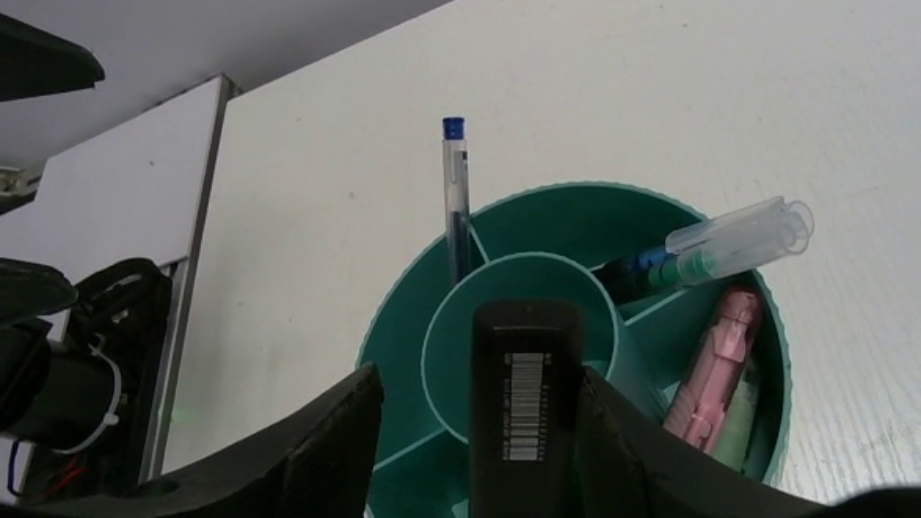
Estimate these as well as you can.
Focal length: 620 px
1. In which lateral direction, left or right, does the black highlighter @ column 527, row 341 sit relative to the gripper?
Right.
